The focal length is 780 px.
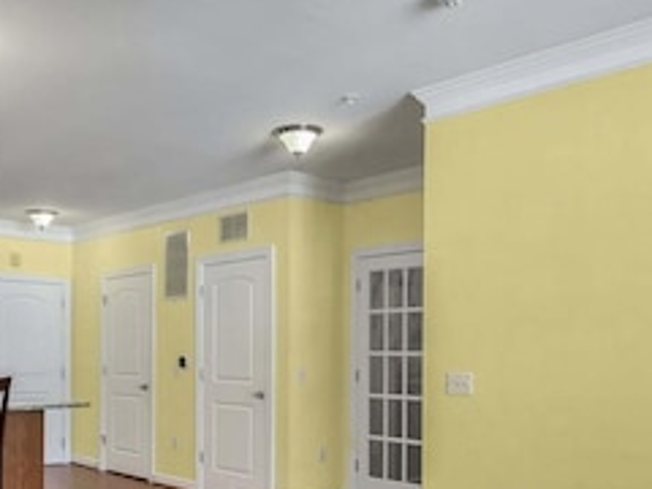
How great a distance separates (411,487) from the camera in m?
5.76

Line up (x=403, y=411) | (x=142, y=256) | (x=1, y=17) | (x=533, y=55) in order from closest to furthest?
(x=1, y=17) < (x=533, y=55) < (x=403, y=411) < (x=142, y=256)

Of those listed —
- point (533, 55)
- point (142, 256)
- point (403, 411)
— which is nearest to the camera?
point (533, 55)

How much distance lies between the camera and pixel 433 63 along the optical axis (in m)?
3.92

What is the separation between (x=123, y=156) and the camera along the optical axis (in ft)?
17.1

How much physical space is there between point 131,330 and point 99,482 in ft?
4.73

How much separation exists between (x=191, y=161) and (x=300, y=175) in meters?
0.91

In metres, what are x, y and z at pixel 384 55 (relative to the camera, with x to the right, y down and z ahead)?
(0.23, -0.85, 3.78)

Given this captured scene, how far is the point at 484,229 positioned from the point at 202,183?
2.71 metres

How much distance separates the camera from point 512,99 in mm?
4091

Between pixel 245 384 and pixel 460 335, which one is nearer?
pixel 460 335

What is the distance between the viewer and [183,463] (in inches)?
255

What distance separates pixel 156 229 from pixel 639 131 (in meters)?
4.32

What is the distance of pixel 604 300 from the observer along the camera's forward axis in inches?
147

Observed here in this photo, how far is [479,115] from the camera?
420 centimetres

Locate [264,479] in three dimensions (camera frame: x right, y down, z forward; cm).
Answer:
(-48, 180, 581)

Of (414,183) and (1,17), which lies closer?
(1,17)

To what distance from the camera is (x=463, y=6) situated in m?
3.30

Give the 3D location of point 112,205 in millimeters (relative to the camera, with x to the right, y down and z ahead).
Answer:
(-1926, -352, 6782)

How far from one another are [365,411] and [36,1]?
13.6 ft

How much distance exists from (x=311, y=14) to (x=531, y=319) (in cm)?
177

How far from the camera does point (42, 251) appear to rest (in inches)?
299

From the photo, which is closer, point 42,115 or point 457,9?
point 457,9
